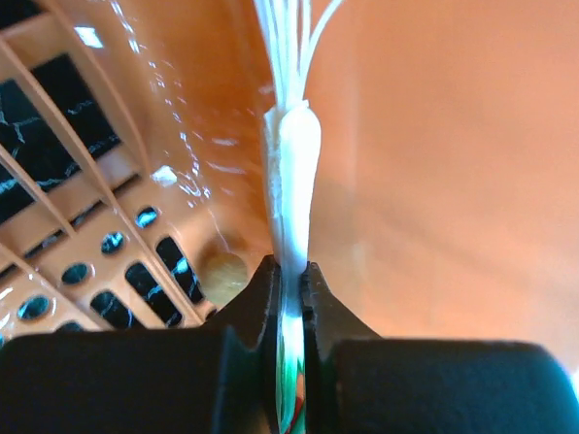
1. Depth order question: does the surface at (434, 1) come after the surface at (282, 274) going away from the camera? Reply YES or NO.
NO
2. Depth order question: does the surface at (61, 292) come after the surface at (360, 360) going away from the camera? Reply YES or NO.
YES
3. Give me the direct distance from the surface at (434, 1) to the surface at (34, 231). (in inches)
5.4
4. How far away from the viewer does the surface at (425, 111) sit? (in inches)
4.7
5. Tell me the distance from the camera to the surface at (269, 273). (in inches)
5.0
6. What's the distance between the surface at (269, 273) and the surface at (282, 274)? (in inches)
0.2
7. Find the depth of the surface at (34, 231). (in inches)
4.8
